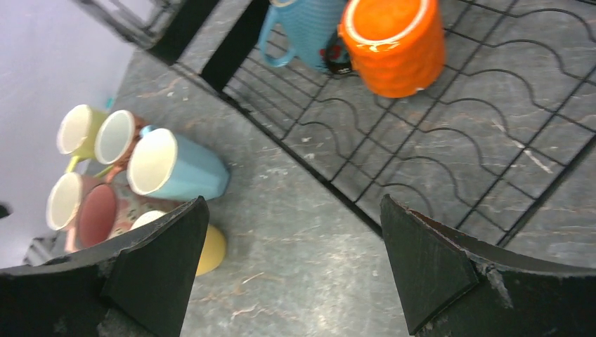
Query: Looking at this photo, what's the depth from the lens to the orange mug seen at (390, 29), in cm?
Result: 25.8 cm
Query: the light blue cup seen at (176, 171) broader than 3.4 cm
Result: Yes
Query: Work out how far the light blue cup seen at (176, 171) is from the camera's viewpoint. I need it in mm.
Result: 347 mm
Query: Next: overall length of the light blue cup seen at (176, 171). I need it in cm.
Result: 12.5 cm
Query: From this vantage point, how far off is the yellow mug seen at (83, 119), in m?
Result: 0.467 m
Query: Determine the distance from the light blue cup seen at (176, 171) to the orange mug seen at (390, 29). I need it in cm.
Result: 26.5 cm
